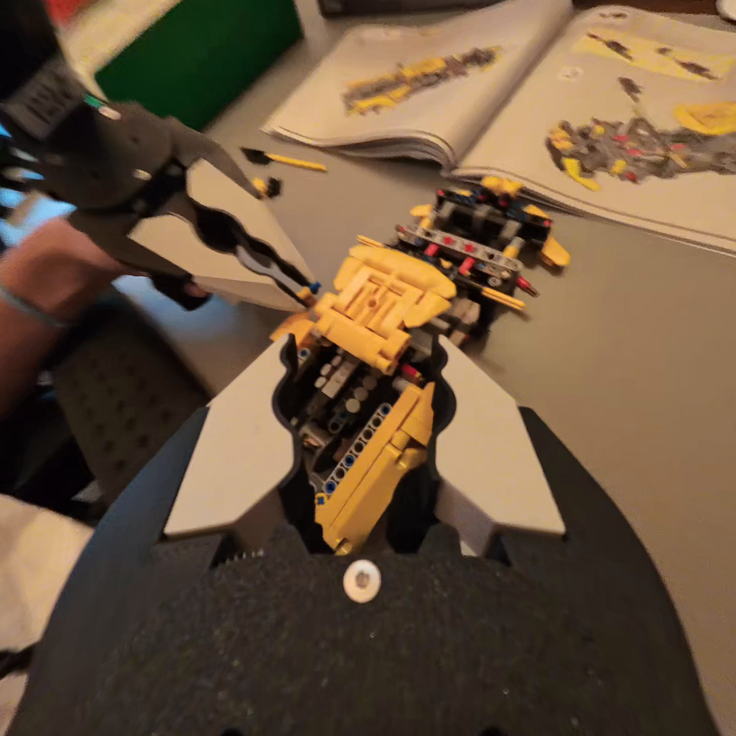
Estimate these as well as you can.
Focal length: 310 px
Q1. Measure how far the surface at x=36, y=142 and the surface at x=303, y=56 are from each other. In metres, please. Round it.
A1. Approximately 0.40 m.

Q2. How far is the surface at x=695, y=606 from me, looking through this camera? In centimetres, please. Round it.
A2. It's about 14 cm away.

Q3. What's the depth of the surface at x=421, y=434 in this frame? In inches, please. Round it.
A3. Around 6 in.

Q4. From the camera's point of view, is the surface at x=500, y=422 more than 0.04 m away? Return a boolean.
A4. True

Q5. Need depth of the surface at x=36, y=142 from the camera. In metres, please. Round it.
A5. The depth is 0.17 m.

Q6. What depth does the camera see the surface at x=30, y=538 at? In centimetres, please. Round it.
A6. Its depth is about 22 cm.

